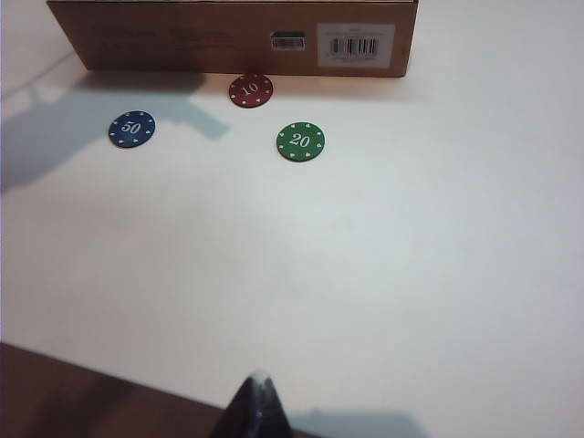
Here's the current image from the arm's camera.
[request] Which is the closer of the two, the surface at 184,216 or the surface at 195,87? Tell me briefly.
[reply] The surface at 184,216, I think.
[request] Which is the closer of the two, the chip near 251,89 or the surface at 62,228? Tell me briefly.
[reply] The surface at 62,228, I think.
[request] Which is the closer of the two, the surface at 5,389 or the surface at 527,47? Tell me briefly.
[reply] The surface at 5,389, I think.
